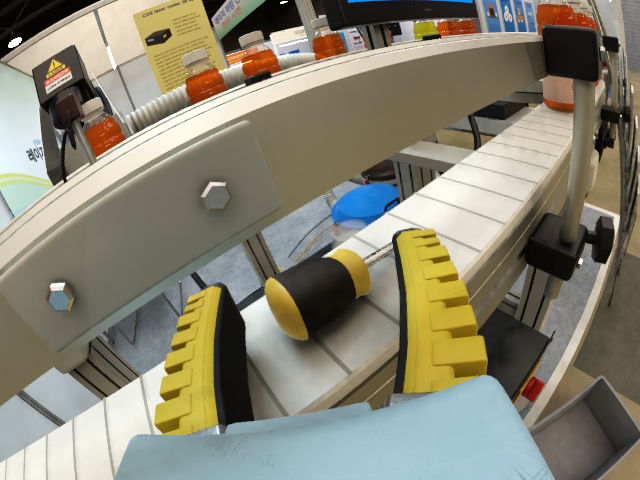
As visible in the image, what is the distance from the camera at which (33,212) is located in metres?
0.092

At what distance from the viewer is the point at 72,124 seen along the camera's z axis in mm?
265

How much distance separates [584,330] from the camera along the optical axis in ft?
2.975

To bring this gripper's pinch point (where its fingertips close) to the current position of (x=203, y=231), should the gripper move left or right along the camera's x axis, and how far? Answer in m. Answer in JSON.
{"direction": "left", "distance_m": 0.019}

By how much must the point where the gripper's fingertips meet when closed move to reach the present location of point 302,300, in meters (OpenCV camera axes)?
(-0.005, 0.004, -0.009)

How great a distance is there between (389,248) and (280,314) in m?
0.074

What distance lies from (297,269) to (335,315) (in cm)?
2.9

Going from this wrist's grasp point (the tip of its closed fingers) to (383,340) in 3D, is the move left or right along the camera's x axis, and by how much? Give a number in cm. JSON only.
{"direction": "right", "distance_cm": 3.3}

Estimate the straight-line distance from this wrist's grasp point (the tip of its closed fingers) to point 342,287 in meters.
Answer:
0.014

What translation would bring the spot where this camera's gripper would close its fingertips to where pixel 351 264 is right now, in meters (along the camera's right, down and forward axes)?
(0.019, -0.010, 0.008)

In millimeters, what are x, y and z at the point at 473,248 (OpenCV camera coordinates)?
(92, 5, 163)

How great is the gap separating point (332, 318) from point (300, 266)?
0.030 meters

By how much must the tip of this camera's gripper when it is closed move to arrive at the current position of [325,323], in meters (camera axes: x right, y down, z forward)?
(0.006, 0.017, -0.001)

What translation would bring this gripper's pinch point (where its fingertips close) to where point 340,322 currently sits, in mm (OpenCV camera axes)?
(14, 20, 12)

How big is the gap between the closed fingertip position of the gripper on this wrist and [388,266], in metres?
0.056

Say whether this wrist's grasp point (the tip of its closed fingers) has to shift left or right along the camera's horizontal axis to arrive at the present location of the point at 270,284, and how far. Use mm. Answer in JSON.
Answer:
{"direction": "left", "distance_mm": 20}

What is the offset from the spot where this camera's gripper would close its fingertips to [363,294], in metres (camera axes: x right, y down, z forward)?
(0.026, 0.006, 0.015)

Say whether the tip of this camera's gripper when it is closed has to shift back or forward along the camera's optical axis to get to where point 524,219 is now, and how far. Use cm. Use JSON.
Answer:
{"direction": "forward", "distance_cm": 4.8}

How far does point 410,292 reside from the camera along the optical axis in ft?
0.297

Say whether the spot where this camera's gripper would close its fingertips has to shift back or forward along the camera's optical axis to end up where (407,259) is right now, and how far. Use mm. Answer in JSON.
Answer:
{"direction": "back", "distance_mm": 30}
